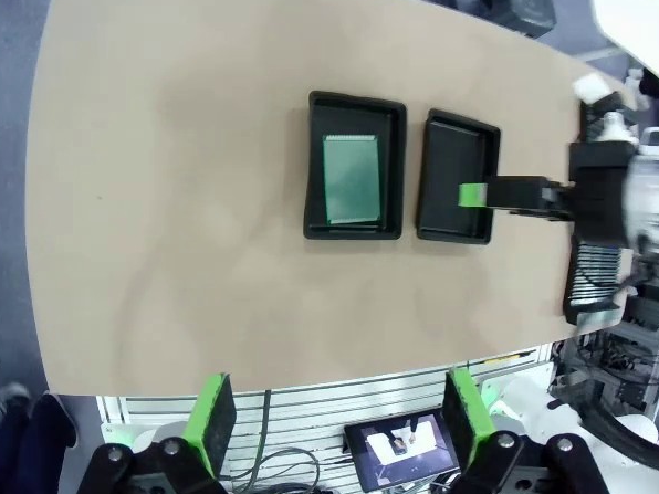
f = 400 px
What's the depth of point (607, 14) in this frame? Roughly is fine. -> 68 cm
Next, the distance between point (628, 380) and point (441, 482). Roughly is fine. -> 126 cm
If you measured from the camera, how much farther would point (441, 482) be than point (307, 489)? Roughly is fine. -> 12 cm
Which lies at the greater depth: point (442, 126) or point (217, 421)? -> Point (442, 126)
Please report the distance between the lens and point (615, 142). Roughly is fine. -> 27 cm
